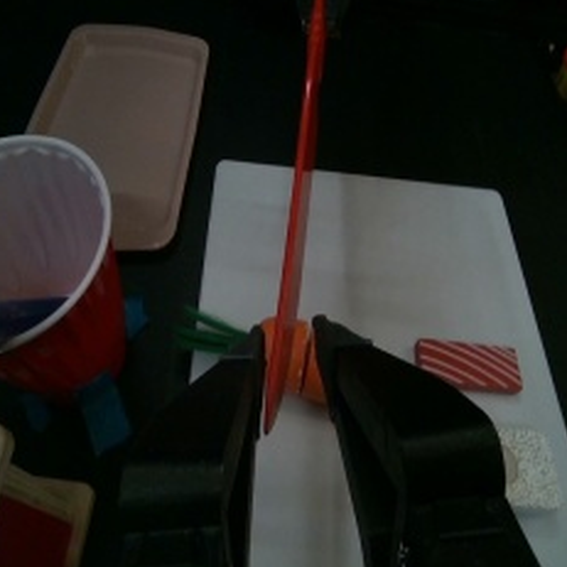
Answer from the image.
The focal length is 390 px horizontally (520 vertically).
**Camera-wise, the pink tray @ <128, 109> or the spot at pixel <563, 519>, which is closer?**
spot at pixel <563, 519>

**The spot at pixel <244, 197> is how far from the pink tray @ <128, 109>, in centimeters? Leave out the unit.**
15.5

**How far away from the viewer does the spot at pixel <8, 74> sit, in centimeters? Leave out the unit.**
41.9

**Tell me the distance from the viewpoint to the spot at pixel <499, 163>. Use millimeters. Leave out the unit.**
423

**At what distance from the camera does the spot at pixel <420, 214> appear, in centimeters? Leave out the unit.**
37.9

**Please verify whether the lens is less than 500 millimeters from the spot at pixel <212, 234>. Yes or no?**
yes

